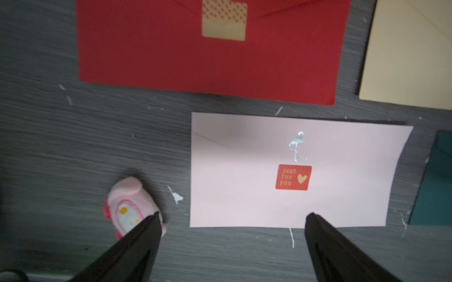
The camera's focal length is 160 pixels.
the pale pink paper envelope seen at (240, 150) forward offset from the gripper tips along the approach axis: 6.9 cm
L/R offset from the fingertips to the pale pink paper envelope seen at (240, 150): right by 1.1 cm
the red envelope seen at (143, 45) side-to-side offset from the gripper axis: left by 7.0 cm
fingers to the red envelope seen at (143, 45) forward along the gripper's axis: 8.4 cm
